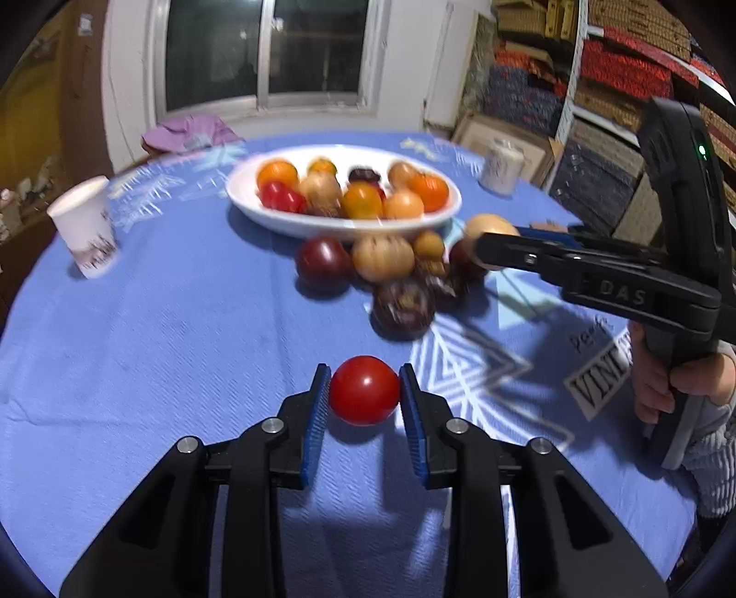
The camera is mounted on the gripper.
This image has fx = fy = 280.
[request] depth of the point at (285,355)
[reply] 15.9 cm
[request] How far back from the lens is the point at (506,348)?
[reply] 17.9 cm
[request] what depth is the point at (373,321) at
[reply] 18.6 cm
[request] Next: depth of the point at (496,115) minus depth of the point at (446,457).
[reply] 117.1 cm
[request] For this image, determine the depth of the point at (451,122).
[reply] 136.9 cm
